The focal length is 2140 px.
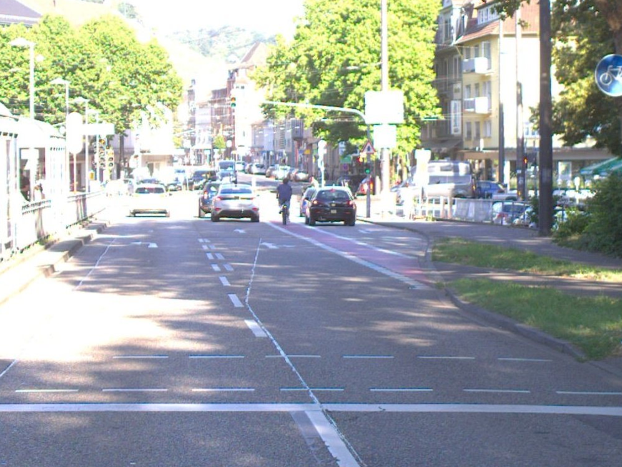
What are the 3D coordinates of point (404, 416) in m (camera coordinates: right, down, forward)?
(0.66, 1.29, 15.30)

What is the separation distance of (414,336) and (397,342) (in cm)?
81

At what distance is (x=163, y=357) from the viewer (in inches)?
784

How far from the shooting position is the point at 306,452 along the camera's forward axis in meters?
13.1

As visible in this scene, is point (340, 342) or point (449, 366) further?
point (340, 342)

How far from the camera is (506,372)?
1881 cm

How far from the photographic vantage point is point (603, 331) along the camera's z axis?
21.9m

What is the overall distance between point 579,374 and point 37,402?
17.5 ft

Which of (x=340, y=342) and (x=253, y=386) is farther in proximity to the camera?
(x=340, y=342)

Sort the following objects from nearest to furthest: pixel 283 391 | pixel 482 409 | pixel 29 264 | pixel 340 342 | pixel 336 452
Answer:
pixel 336 452 → pixel 482 409 → pixel 283 391 → pixel 340 342 → pixel 29 264

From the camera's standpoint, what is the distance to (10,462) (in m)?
12.5

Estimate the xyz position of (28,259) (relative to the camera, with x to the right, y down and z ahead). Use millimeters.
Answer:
(-5090, 468, 38375)

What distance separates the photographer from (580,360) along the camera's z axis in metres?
20.5

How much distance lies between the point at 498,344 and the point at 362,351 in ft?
6.64

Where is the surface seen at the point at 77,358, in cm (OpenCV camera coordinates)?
(-218, 116, 1991)

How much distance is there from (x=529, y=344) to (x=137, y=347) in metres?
4.10

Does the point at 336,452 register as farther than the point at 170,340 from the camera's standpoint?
No

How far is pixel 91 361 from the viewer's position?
19.7 m

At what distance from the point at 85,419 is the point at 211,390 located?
2173 mm

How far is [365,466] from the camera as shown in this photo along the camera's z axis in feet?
40.9

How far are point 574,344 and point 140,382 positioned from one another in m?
5.66

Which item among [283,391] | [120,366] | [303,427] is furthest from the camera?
[120,366]

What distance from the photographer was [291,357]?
19971mm
